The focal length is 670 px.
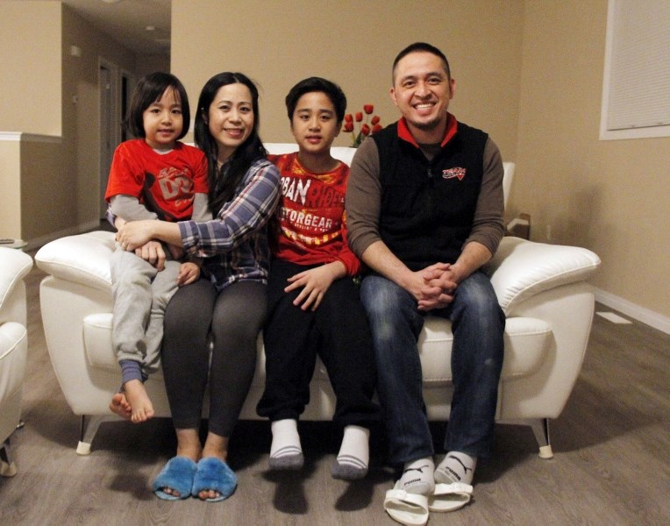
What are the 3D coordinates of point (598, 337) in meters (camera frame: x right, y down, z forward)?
(1.27, 0.36, 3.21)

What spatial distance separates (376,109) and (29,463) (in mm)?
4153

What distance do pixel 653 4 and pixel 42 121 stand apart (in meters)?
5.73

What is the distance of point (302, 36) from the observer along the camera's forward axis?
5277 mm

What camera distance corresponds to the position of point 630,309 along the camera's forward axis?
3693mm

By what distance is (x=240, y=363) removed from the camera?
161 centimetres

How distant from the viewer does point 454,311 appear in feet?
5.50

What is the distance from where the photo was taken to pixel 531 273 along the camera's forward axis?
171 cm

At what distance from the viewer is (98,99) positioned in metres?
8.16

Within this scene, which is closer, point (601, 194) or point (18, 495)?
point (18, 495)

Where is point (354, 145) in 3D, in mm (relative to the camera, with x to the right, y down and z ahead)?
(84, -500, 2855)

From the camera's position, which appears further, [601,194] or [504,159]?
[504,159]

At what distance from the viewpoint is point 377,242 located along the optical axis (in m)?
1.80

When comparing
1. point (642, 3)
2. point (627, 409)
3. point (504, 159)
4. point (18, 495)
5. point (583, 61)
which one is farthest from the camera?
point (504, 159)

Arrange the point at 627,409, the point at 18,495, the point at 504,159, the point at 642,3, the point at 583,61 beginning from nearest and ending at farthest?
the point at 18,495 < the point at 627,409 < the point at 642,3 < the point at 583,61 < the point at 504,159

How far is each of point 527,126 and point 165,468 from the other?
4435 millimetres

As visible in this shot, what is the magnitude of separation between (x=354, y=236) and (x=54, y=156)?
18.7 ft

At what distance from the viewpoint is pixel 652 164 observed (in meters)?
3.50

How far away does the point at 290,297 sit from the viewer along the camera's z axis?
1.69m

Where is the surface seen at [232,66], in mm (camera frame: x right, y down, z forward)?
(-815, -1571, 5336)

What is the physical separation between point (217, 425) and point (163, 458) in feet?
0.89

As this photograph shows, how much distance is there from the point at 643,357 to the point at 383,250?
1704mm

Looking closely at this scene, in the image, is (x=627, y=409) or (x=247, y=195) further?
(x=627, y=409)
